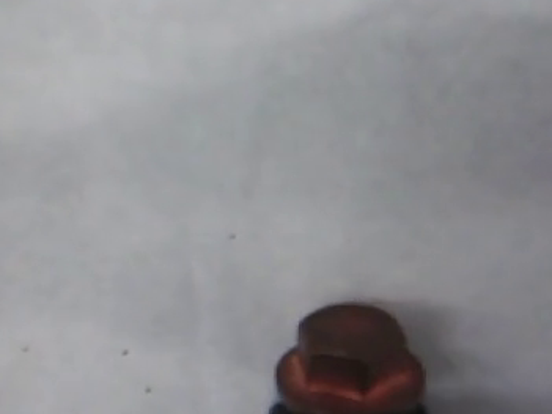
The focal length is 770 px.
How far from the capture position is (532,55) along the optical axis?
108mm

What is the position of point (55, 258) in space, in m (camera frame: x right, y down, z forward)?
(-0.033, 0.008, 0.120)

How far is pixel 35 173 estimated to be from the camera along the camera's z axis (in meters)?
0.117

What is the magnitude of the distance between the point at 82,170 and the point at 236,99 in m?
0.025

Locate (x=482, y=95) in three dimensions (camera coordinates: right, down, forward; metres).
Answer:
(0.030, -0.016, 0.110)

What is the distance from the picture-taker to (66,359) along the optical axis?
0.409ft

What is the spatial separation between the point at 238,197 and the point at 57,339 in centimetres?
3.7

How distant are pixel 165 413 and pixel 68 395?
0.051ft

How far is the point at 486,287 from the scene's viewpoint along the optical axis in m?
0.118

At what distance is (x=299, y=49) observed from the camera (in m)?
0.110

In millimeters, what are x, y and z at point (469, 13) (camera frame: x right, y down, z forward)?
(27, -27, 107)

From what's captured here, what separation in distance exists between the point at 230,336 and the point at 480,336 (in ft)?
0.130

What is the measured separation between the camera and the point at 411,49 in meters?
0.109

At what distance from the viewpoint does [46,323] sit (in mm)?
123

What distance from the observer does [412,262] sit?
117 millimetres

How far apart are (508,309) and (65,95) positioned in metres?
0.074

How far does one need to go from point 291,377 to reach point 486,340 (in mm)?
35

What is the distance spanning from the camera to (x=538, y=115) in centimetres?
11.0
